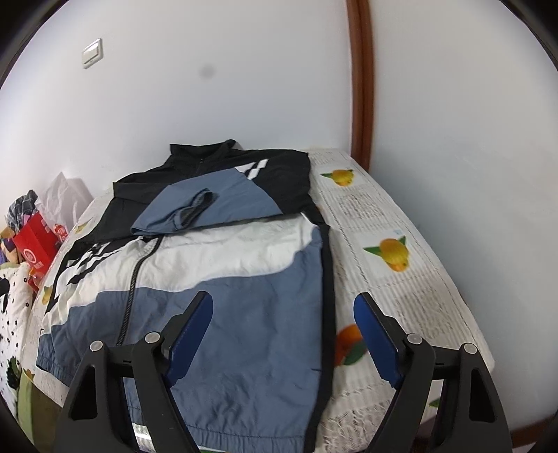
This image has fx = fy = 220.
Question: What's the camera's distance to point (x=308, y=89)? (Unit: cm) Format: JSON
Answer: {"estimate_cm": 51.5}

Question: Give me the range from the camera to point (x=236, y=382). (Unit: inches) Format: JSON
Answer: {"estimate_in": 7.1}

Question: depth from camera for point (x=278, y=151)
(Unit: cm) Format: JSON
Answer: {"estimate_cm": 56.8}

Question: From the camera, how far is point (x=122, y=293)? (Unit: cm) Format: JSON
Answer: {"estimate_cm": 24.9}

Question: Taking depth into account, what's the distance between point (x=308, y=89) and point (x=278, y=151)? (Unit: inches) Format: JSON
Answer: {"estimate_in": 8.4}

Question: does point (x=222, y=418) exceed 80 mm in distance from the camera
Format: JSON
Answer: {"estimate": true}

